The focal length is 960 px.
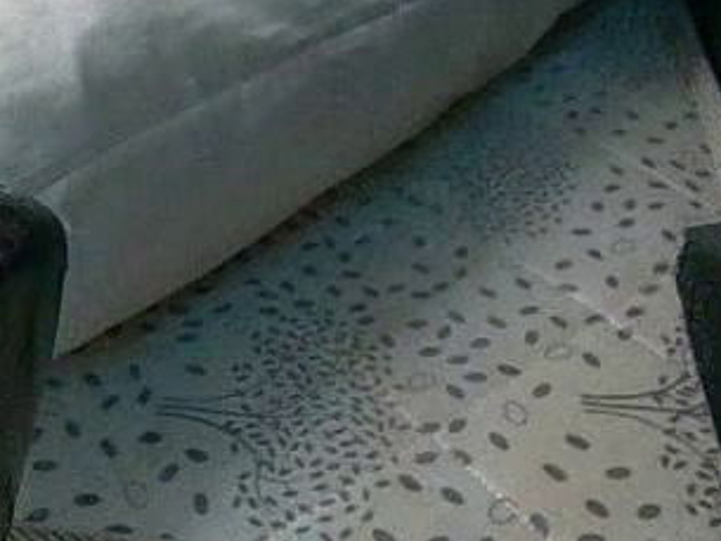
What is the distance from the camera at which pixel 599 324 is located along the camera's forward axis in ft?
1.31

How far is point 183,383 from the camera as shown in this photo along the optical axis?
369 mm

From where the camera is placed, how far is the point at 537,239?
1.431 ft

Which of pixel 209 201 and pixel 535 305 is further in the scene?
pixel 535 305

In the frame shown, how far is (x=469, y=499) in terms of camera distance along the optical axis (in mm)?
340

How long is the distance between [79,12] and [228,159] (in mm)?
72

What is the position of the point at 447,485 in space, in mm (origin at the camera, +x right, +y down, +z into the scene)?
(30, 74, 343)

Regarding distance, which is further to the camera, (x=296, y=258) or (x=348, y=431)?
(x=296, y=258)

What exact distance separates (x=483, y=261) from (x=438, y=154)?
3.02 inches

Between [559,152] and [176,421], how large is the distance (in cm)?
23.9

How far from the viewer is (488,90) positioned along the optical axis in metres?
0.52

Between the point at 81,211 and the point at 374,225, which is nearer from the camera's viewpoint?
the point at 81,211

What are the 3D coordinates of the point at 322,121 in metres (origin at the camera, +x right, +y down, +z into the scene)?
(-0.014, -0.057, 0.364)

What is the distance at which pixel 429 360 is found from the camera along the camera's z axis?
1.257 ft

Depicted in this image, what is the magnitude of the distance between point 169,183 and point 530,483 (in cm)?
16.3

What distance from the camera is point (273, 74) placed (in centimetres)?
33.7

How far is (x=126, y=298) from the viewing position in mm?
327

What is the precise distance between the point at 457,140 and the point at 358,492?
211 millimetres

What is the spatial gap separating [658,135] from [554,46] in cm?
9.4

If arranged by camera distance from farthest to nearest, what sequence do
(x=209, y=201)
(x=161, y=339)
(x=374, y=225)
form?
(x=374, y=225) > (x=161, y=339) > (x=209, y=201)

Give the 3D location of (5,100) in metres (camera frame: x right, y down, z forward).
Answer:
(-0.103, -0.050, 0.271)

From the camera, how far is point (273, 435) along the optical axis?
0.35m

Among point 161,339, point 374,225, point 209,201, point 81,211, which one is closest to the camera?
point 81,211
